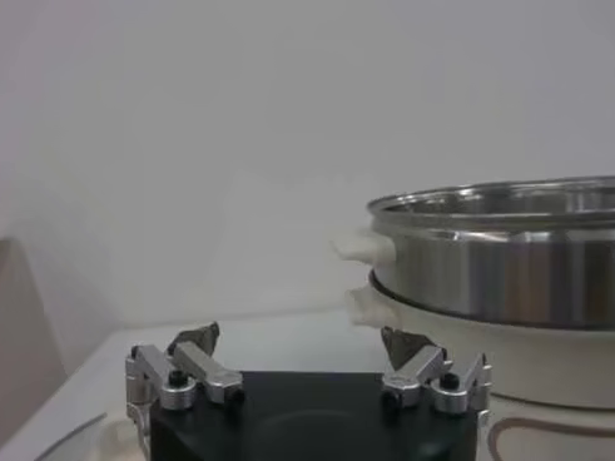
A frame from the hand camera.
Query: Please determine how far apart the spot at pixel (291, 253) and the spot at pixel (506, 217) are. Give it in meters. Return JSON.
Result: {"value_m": 0.511}
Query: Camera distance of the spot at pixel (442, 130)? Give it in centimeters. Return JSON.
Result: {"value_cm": 75.6}
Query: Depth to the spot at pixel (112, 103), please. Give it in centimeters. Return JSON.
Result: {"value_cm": 70.3}
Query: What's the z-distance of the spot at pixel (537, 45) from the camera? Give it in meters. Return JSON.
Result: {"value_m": 0.747}
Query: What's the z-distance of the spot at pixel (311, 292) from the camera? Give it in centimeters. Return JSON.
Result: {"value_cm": 77.4}
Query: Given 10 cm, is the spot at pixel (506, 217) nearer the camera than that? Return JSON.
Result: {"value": false}
